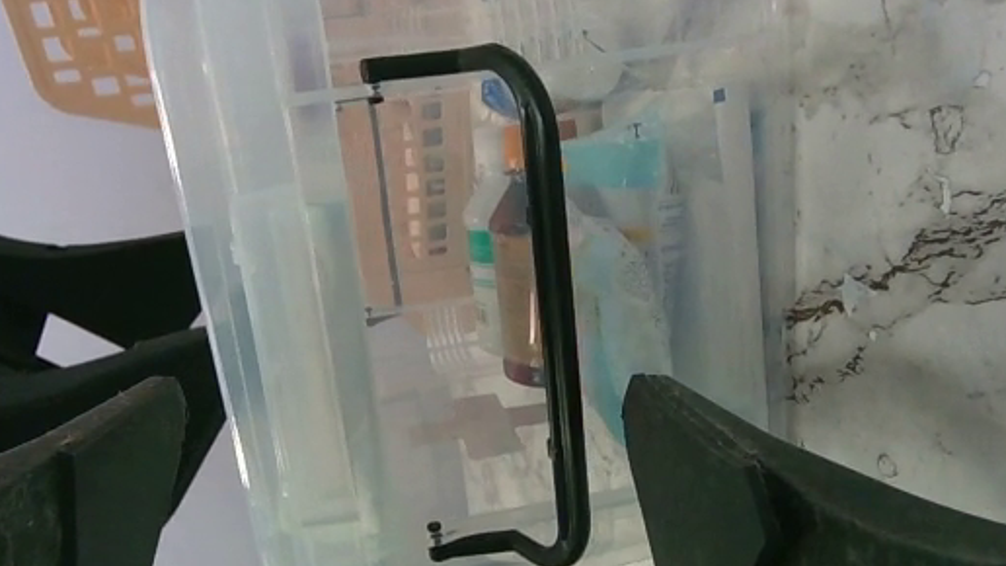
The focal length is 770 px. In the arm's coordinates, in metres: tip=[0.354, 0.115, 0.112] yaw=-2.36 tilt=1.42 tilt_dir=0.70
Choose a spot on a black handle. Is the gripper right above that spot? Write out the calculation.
Black handle: at (541, 133)
Where the gripper would land: (867, 327)
Gap right in the picture ~ -0.020 m
Gap up in the picture ~ 0.042 m
Picture right, in the arm's axes = (cos(yaw), sin(yaw)) = (cos(-2.36), sin(-2.36)) = (-0.710, -0.704)
Picture up, in the arm's axes = (-sin(yaw), cos(yaw)) = (0.704, -0.710)
Move = gap right * picture right + gap up * picture up = -0.020 * (-0.710, -0.704) + 0.042 * (0.704, -0.710) = (0.044, -0.016) m
Goal = tip + move = (0.354, 0.115) + (0.044, -0.016) = (0.398, 0.099) m
Length of the move = sqrt(0.044**2 + (-0.016)**2) = 0.047 m
Lined up (within 0.02 m)? 0.047 >= 0.02, so no
